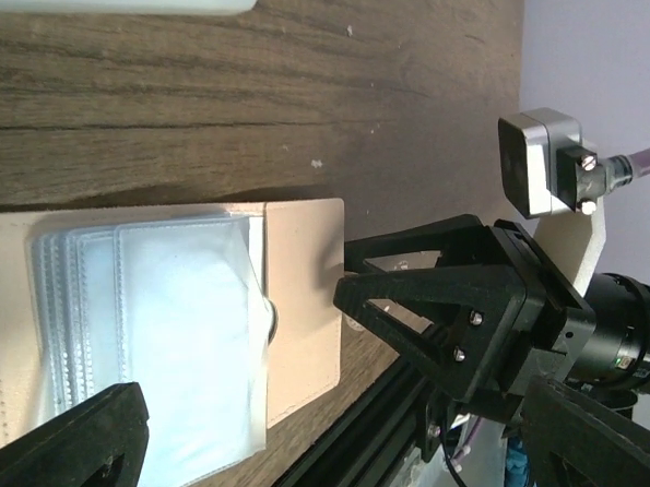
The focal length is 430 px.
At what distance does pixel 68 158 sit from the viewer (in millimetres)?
124

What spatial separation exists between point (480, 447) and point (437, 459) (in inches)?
6.72

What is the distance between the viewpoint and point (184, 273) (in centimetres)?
14.4

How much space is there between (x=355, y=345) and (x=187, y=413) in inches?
5.58

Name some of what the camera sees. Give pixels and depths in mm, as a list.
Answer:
- holder (300,301): 204 mm

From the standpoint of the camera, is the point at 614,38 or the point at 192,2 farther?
the point at 614,38

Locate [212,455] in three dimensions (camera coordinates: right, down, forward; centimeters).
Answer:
(-4.2, 8.0, 15.9)

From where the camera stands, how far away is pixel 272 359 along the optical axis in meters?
0.19

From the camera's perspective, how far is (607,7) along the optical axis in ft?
1.78

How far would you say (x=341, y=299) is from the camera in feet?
0.67

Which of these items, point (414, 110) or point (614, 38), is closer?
point (414, 110)

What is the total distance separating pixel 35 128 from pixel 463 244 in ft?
0.64

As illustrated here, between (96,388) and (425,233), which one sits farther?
(425,233)

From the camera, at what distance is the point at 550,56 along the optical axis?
58.8 centimetres

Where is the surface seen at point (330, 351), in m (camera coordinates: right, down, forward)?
(0.003, 0.058, 0.230)

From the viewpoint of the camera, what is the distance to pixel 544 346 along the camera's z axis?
17.2cm

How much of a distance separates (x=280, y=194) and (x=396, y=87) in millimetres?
136

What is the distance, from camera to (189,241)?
0.476 ft
